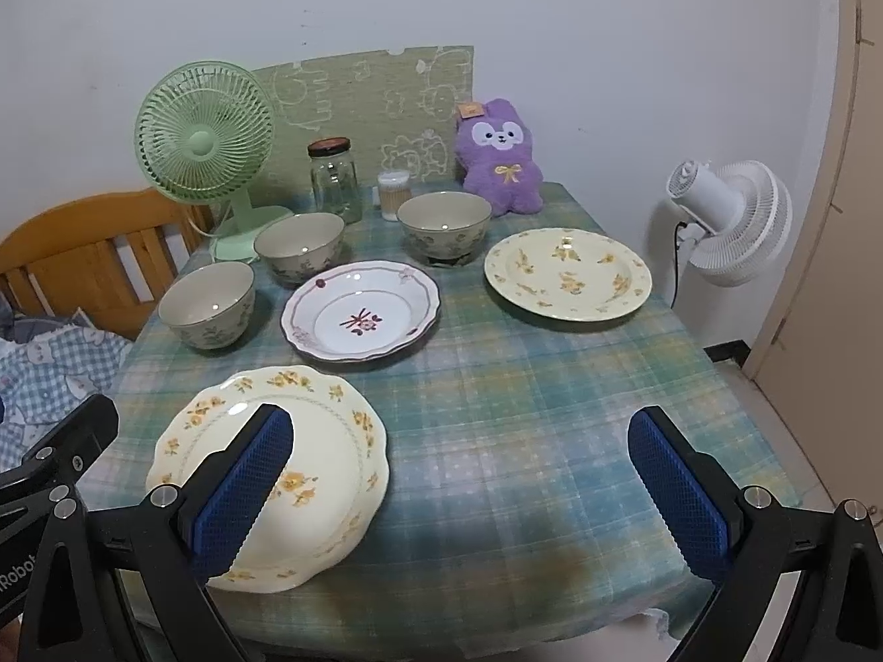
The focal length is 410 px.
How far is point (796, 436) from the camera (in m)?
0.970
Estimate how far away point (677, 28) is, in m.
0.635
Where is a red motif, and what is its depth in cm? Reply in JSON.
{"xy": [364, 317], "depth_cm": 45.7}
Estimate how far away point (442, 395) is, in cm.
37.0
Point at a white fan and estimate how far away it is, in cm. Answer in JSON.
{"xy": [727, 219], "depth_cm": 68.5}
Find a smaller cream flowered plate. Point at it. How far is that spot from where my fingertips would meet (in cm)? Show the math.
Where the fingertips would meet: at (463, 404), depth ≈ 12.9 cm
Smaller cream flowered plate: at (567, 273), depth ≈ 52.0 cm
Forward = object depth − fingertip depth = 52.0 − 12.9 = 39.1 cm
Right of the fingertips ≈ 13.9 cm
Down from the fingertips ≈ -6.1 cm
Distance = √(forward² + right² + down²) = √(39.1² + 13.9² + (-6.1)²) = 41.9 cm
